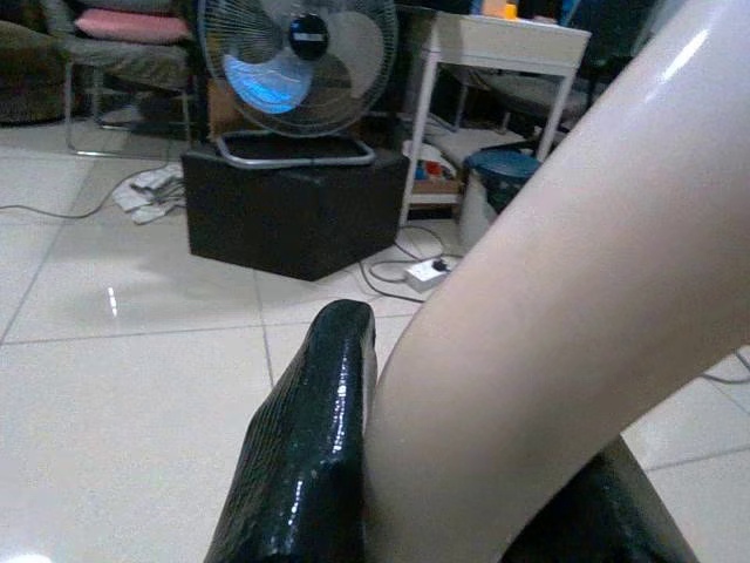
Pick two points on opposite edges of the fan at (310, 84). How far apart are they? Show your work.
Actual span ~ 35.4 cm
Endpoints: (226, 84), (384, 84)
Span in pixels = 384 - 226 = 158 px
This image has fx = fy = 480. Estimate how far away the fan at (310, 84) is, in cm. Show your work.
Depth = focal length * actual span / span in pixels = 480 * 35.4 / 158 = 107.5 cm
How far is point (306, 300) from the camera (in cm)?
112.6
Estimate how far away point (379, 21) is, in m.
1.022
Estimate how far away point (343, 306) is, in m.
0.095
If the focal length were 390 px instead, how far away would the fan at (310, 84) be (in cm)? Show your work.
Depth = focal length * actual span / span in pixels = 390 * 35.4 / 158 = 87.4 cm
